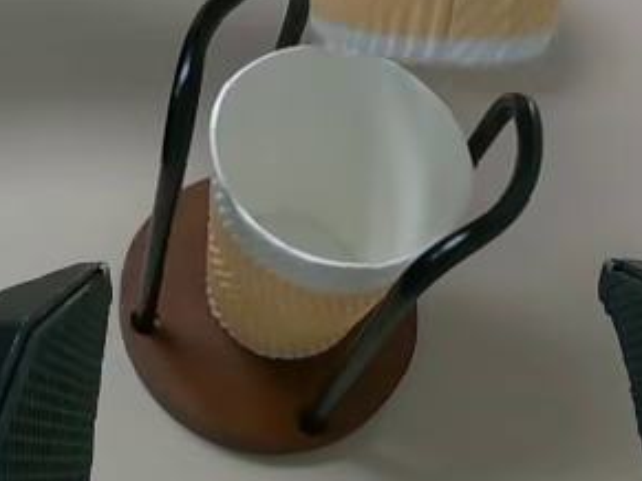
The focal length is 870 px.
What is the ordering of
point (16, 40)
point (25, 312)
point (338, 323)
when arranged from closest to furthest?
1. point (25, 312)
2. point (338, 323)
3. point (16, 40)

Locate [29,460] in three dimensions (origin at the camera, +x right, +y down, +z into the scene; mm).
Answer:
(-24, 18, 72)

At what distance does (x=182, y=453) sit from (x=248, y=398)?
0.089 feet

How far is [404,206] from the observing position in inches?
10.22

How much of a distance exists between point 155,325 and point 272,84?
9.4cm

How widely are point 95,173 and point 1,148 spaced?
3.5 centimetres

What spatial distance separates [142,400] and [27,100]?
12.4cm

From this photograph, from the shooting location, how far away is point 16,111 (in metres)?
0.317

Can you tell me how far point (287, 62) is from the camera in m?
0.236

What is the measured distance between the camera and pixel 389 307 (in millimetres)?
223

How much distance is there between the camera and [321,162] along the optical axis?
0.269 m

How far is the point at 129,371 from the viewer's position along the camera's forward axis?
28.3 cm

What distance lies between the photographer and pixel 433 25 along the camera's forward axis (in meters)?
0.194

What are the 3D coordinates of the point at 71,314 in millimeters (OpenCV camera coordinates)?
(-26, 8, 88)

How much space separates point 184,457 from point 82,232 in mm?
85

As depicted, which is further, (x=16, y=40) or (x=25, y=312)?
(x=16, y=40)

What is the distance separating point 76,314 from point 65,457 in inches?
0.58

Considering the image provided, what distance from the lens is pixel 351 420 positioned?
289 millimetres

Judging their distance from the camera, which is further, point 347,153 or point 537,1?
point 347,153

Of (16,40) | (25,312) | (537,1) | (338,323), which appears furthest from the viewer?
(16,40)

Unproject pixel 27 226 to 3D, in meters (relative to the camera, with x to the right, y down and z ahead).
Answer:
(-0.102, -0.005, 0.296)

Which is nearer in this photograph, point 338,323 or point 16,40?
point 338,323

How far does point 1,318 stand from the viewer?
3.13 inches
